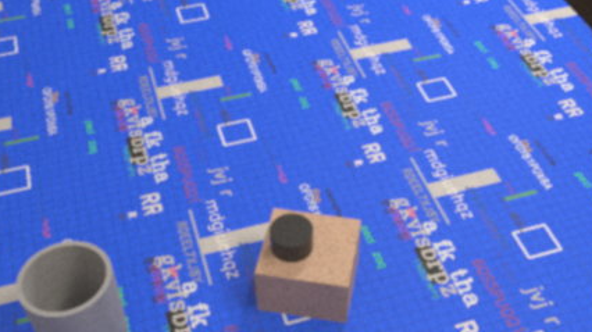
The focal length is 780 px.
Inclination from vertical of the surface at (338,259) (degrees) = 90
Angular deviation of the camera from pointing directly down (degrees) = 45
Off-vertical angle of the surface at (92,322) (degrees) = 1
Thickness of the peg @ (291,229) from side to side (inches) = 1
